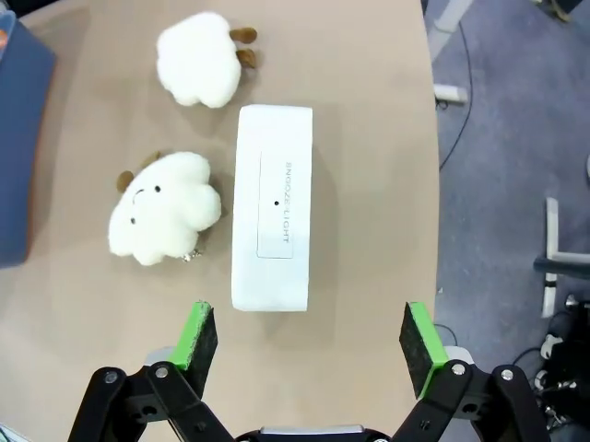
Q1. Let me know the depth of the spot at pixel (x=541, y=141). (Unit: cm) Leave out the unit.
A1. 113.0

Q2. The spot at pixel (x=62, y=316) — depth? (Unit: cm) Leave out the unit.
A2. 27.8

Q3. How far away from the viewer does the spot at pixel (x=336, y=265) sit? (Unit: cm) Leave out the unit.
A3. 26.6

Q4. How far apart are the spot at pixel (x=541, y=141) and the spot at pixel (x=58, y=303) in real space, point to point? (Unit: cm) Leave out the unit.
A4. 162.7

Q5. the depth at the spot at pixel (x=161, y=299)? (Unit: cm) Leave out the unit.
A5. 27.3

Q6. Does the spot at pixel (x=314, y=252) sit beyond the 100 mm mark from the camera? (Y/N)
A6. Y

